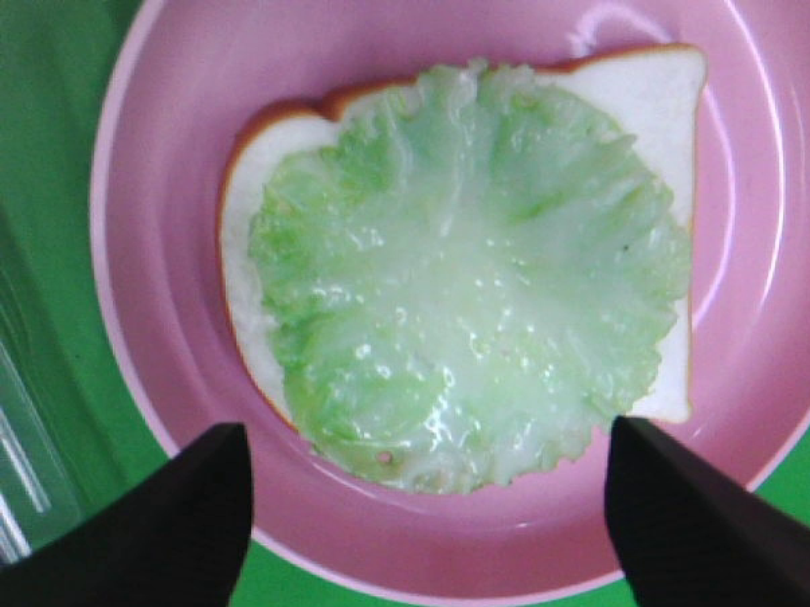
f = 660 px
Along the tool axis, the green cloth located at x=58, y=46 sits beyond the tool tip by 78 mm.
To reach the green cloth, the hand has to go left.
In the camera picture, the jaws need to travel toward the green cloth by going up.
